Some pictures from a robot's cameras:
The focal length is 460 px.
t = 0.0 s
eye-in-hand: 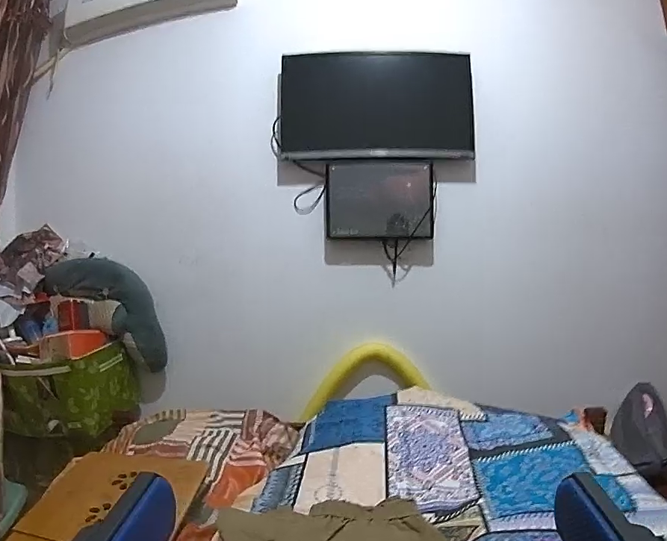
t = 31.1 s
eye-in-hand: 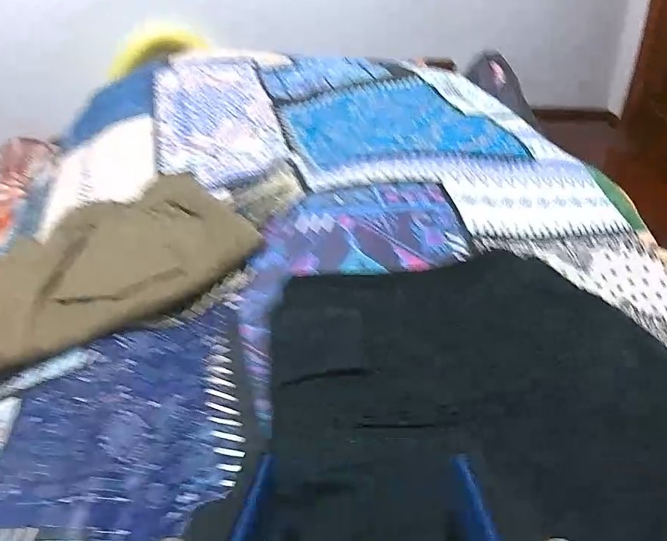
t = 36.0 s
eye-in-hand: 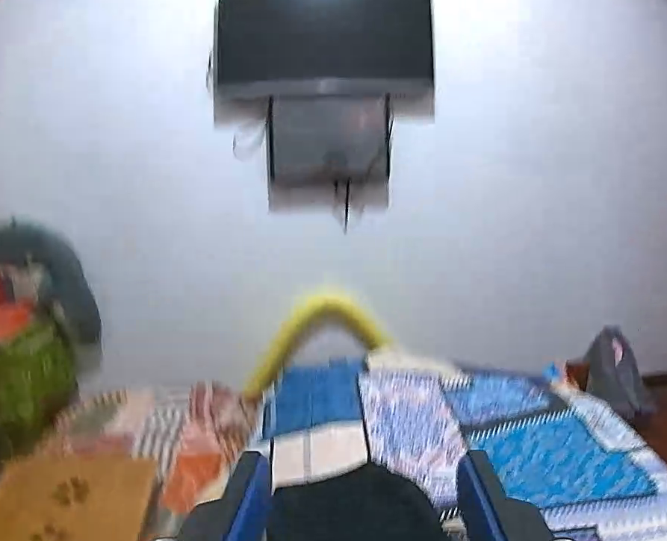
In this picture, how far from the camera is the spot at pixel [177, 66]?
1.43 m

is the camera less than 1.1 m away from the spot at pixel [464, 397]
yep

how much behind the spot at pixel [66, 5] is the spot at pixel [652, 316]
0.46 m

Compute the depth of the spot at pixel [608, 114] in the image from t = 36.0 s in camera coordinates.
1.57 m

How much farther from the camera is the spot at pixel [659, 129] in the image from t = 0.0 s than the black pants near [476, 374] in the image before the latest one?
1.42 m

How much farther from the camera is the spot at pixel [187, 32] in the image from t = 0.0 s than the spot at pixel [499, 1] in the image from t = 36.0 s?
0.28 m

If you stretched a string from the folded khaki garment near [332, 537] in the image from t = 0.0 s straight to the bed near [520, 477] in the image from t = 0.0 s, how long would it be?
0.37 m

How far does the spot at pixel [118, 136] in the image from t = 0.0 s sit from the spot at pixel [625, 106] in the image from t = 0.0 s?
2.16 m

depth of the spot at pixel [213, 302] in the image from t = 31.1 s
0.36 m

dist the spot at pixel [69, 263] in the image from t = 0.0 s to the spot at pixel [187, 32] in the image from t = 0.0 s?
1.08 m

